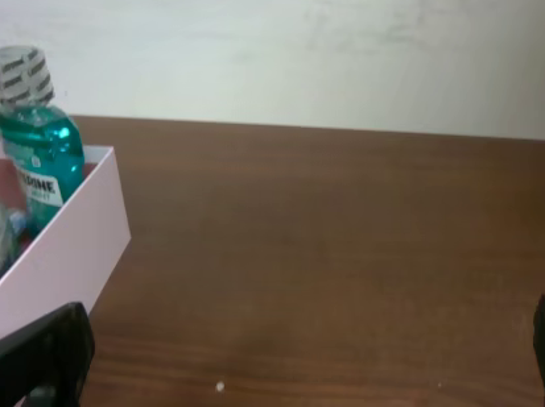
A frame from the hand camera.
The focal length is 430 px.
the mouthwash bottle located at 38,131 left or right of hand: Left.
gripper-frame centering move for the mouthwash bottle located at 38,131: 0.18 metres to the left; 0.03 metres down.
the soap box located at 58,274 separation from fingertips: 0.23 metres.
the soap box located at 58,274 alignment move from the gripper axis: 0.15 metres to the left; 0.10 metres down.
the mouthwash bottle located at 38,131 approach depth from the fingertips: 0.20 metres.
